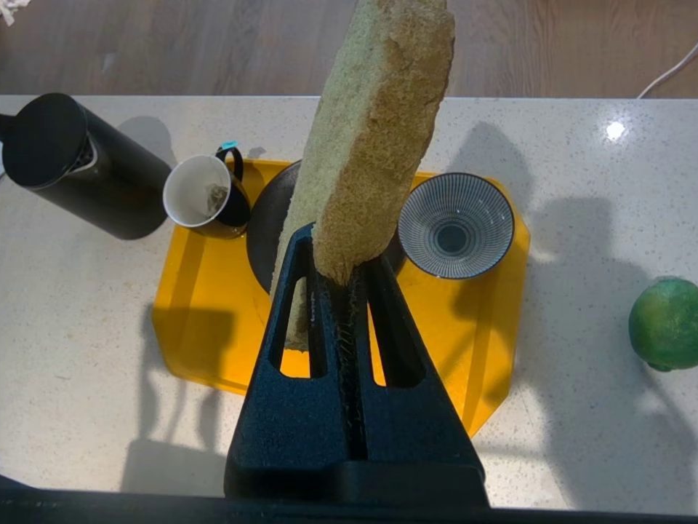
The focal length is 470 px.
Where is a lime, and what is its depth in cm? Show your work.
Position in the image: (673, 314)
Edges: (673, 278), (673, 368)
Size in pixels = 368 - 278 = 90 px
True size ≈ 8.1 cm
Depth = focal length × true size / size in pixels = 470 × 8.1 / 90 = 42.3 cm
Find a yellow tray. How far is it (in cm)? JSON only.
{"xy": [211, 308], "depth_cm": 62.2}
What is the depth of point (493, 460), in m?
0.480
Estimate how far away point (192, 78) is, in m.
1.747
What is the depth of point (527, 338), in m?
0.502
